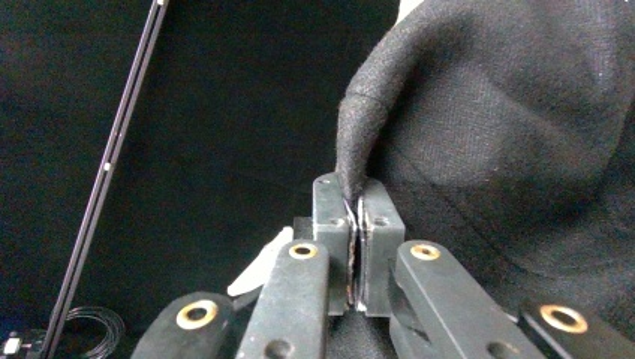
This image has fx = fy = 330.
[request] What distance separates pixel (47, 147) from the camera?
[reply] 971 mm
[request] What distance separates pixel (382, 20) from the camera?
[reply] 1263 mm
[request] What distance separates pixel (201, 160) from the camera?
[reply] 1168 mm
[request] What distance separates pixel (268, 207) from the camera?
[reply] 1319 mm
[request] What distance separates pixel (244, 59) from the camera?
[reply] 1123 mm
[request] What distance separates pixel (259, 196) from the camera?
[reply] 1293 mm
